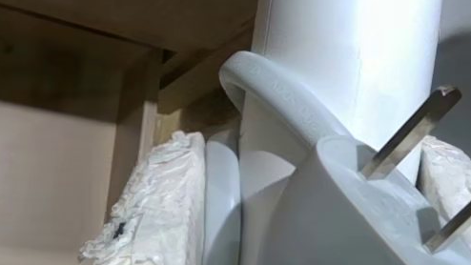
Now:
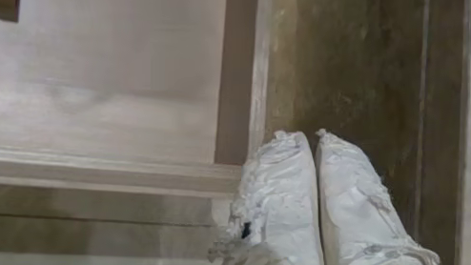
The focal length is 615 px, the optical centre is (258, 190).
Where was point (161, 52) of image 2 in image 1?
[50, 209]
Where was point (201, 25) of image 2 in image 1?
[88, 185]
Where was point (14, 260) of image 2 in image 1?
out of view
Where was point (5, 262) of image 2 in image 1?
out of view
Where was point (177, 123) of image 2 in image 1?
out of view
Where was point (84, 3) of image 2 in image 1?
out of view
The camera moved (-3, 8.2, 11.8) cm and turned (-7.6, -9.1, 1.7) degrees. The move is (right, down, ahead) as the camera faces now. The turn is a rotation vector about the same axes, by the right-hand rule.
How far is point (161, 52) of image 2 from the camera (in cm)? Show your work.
Same point in image 1: (50, 209)
Lens distortion: small
Corrected for the turn = (50, 209) rotated by (7.6, 9.1, -1.7) degrees = (153, 132)
Parallax in y = 132 − 52 = 80 px
Pixels from centre = 132 − 190 = -58 px
Depth = (focal length × move down − pixels from centre × move ahead) / parallax = (615 × 8.2 − (-58) × 11.8) / 80 = (5043 − (-684.4)) / 80 = 5727.4 / 80 = 71.6 cm
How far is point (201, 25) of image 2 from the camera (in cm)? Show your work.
Same point in image 1: (88, 185)
Lens distortion: small
Corrected for the turn = (88, 185) rotated by (7.6, 9.1, -1.7) degrees = (187, 108)
Parallax in y = 108 − 25 = 83 px
Pixels from centre = 108 − 190 = -82 px
Depth = (focal length × move down − pixels from centre × move ahead) / parallax = (615 × 8.2 − (-82) × 11.8) / 83 = (5043 − (-967.6)) / 83 = 6010.6 / 83 = 72.4 cm
